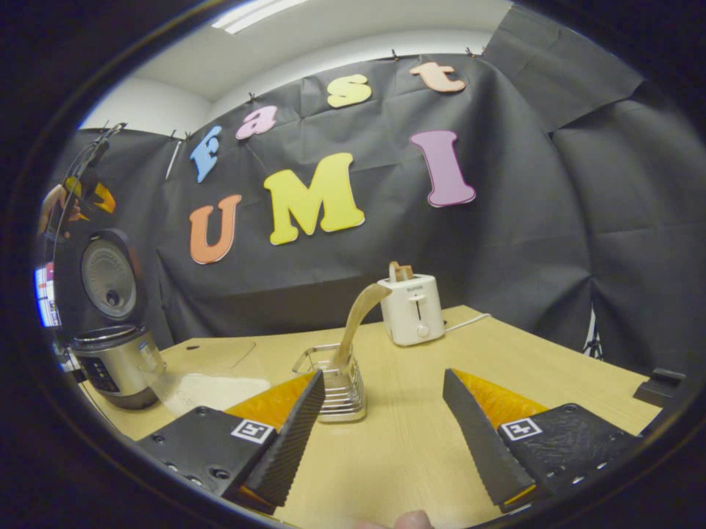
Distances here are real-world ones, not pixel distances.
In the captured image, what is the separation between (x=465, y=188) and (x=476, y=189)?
0.04 meters

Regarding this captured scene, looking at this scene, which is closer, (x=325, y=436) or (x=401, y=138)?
(x=325, y=436)

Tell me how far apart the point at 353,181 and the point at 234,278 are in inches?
24.28

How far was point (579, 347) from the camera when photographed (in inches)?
21.66

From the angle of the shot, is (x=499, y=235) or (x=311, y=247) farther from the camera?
(x=311, y=247)

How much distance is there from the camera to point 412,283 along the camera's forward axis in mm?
523

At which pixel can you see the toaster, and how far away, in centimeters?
[412,308], 51.2 centimeters

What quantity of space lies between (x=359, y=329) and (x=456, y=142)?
80.1cm

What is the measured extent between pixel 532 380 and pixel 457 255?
0.53 meters

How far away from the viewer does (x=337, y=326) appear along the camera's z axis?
0.80 metres

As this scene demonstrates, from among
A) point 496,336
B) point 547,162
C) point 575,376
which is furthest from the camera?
point 547,162

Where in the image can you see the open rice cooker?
(113, 353)

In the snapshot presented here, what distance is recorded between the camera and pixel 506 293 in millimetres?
661

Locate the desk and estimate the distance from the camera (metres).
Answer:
[411, 441], 0.199 metres

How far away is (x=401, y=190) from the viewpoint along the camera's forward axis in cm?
74.1

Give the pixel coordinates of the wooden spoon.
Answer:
(357, 317)

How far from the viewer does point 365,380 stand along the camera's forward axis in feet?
1.29

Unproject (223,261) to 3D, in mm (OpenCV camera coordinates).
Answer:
(-546, -26, 919)

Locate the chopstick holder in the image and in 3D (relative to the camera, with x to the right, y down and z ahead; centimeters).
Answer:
(337,386), at (-2.2, 16.7, 26.2)

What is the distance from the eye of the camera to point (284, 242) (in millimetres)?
845

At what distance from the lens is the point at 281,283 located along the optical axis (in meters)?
0.84

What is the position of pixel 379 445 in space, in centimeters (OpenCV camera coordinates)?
(2.4, 23.4, 20.1)
